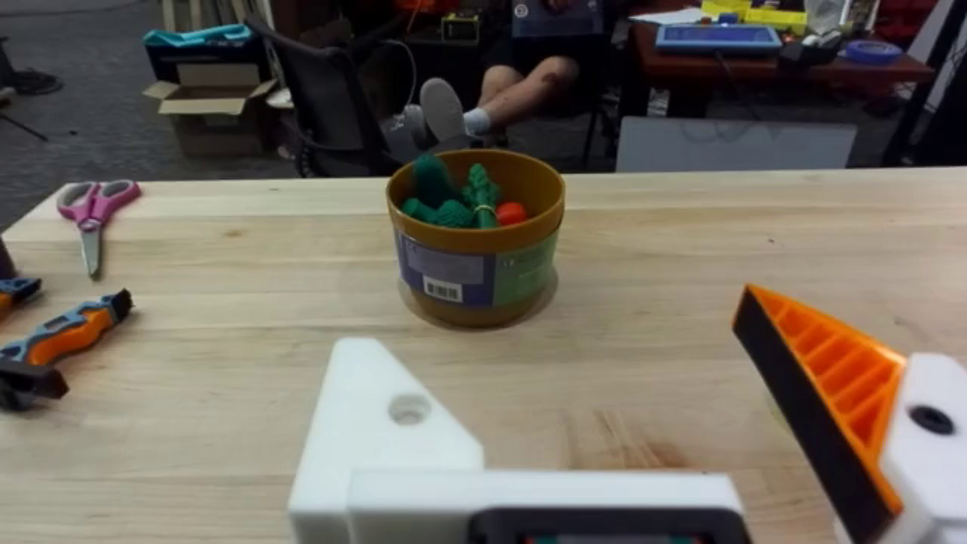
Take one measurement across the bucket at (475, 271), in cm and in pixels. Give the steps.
Actual size ≈ 12.1 cm
Opposite edges: (395, 238), (556, 238)
Size in pixels = 556 - 395 = 161 px
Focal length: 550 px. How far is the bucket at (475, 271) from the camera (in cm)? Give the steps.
Distance = focal length × actual size / size in pixels = 550 × 12.1 / 161 = 41.3 cm
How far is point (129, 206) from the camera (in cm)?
62.0
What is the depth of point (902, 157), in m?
2.254
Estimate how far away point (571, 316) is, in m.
0.453
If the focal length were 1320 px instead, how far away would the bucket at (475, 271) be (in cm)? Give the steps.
Distance = focal length × actual size / size in pixels = 1320 × 12.1 / 161 = 99.2 cm
